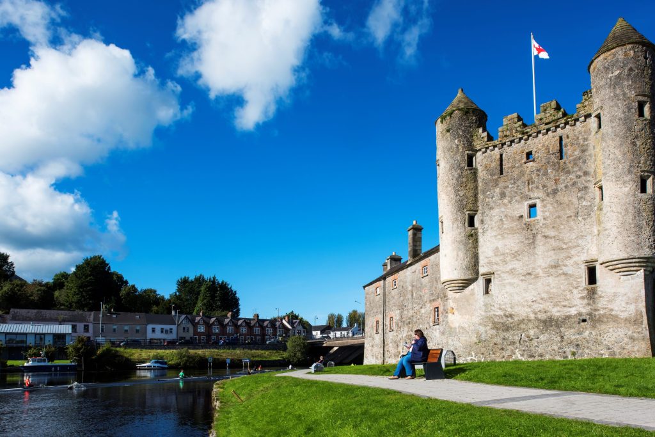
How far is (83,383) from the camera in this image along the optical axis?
5062 cm

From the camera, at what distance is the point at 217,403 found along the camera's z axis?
31922 millimetres

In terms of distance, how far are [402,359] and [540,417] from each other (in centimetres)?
1083

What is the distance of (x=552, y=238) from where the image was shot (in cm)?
2664

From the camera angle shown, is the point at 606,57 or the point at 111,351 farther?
the point at 111,351

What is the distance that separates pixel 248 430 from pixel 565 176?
19.3 m

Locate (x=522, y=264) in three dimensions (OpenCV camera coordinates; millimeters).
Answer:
(10233, 2420, 27641)

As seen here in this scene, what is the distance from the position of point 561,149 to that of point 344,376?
16.0 metres

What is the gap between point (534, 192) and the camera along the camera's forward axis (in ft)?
90.8

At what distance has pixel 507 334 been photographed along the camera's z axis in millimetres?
27641

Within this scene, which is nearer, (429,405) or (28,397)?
(429,405)

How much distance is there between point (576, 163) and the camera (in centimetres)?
2619

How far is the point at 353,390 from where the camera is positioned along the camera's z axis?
714 inches

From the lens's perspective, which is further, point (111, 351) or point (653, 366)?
point (111, 351)

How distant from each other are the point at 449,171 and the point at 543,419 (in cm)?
2170

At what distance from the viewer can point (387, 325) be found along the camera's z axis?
152ft

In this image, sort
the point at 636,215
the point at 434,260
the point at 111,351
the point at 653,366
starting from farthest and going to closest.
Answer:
the point at 111,351, the point at 434,260, the point at 636,215, the point at 653,366

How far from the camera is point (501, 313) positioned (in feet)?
92.4

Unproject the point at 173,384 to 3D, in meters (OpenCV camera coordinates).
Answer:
(-14.88, 16.08, 50.88)

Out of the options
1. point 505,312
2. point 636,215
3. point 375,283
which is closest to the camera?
point 636,215

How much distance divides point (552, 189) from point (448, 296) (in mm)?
8645

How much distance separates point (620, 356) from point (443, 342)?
11896 mm

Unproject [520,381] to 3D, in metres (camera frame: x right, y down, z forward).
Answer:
(6.79, 5.72, 18.52)
